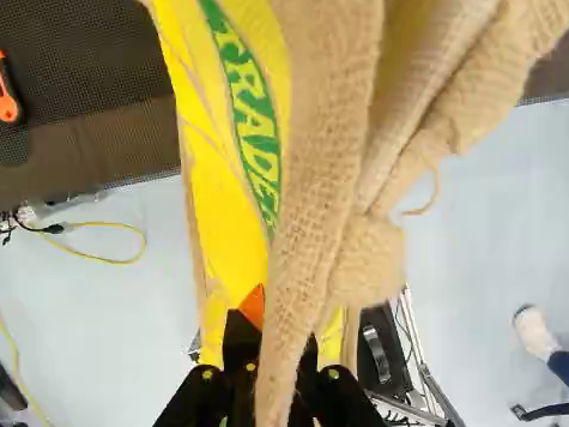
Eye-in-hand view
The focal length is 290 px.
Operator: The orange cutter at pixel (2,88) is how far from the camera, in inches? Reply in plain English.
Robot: In camera coordinates, the orange cutter at pixel (2,88) has a depth of 16.9 in.
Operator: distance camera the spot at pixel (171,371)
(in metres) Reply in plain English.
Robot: From the lens, the spot at pixel (171,371) is about 1.291 m away.
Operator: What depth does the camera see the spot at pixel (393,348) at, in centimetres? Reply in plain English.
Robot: The estimated depth of the spot at pixel (393,348) from the camera is 71.3 cm.
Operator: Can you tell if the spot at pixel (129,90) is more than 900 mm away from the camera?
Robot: no
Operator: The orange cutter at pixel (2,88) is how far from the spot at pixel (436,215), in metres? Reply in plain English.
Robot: Between the spot at pixel (436,215) and the orange cutter at pixel (2,88), the distance is 1.309 m.
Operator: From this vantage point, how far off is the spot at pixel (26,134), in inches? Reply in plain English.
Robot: Looking through the camera, the spot at pixel (26,134) is about 18.1 in away.
